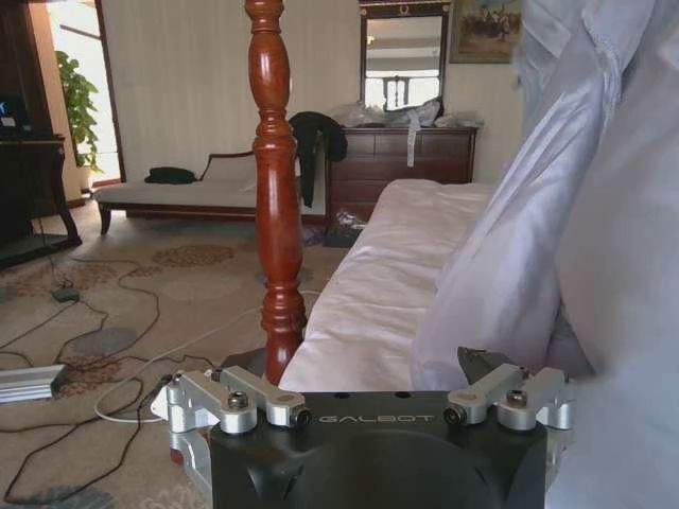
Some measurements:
**Depth comparison between the surface at 455,218 and the surface at 245,235: which is farther?**
The farther one is the surface at 245,235.

**Depth comparison between the surface at 151,199 and the surface at 3,157: which is farther?**
The farther one is the surface at 151,199.

**how far the surface at 420,144 from the surface at 455,218
Use metres.**
Close to 2.3 m.

**The surface at 307,86 is how far from the camera? Use metres.**
The surface at 307,86 sits about 3.7 m away.

**What depth would a depth sensor at the camera report for the surface at 418,48? Use metres.**
Looks like 3.4 m.

**Between the surface at 3,157 and the surface at 151,199, what's the distance? Use metres.**
I get 1.0 m.

**Checking: how far is the surface at 420,144 from my camera right now? Use metres.**
Estimated at 3.2 m.

